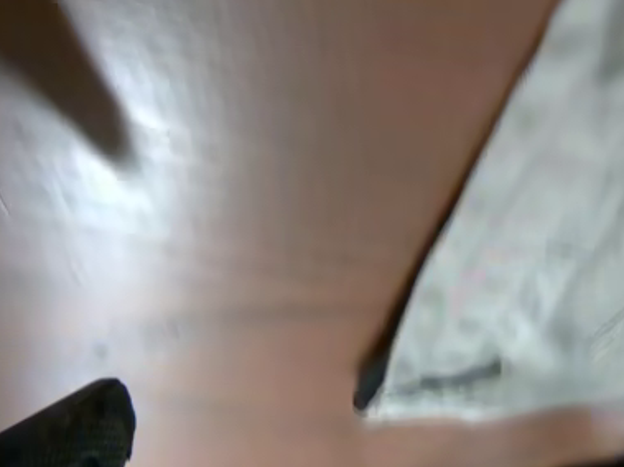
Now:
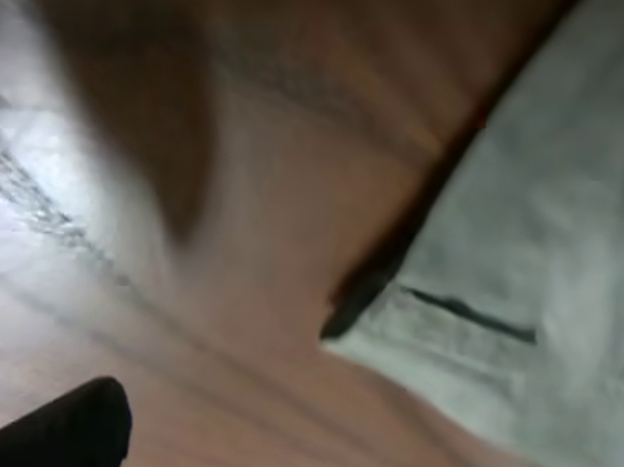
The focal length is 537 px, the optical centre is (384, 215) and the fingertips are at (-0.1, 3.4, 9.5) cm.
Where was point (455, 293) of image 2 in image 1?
[426, 374]
